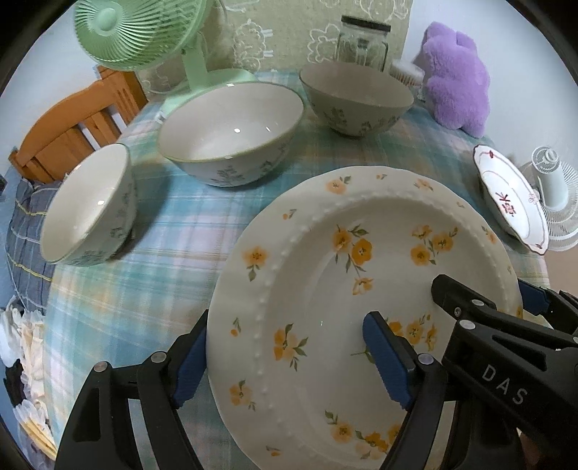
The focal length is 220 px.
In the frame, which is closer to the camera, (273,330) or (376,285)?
(273,330)

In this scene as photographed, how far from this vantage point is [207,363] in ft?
0.291

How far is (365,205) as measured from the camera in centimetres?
12.2

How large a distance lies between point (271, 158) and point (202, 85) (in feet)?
0.853

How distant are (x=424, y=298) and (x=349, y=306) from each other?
0.054m

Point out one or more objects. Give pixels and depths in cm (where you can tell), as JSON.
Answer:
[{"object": "yellow-flowered plate", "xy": [361, 253], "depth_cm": 13.1}, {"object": "green fan", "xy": [133, 32]}, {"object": "large bowl", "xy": [231, 133], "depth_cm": 19.6}, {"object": "small bowl", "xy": [86, 206]}, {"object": "glass jar", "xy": [363, 43]}]

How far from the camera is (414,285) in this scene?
0.423 feet

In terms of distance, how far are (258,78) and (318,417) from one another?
467 mm

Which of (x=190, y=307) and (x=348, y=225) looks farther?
(x=190, y=307)

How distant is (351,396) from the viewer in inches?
4.21

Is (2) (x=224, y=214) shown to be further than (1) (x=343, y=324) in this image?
Yes

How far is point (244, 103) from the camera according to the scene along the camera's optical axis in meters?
0.181

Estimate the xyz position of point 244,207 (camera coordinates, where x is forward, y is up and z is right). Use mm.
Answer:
(191, 39, -42)

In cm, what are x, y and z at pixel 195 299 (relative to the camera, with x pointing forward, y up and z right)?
(15.8, -3.6, -7.5)

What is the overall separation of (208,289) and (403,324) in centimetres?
14.1

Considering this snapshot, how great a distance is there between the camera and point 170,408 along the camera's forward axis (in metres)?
0.049

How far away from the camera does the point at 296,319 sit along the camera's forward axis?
11.3cm

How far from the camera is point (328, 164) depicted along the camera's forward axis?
0.211 metres
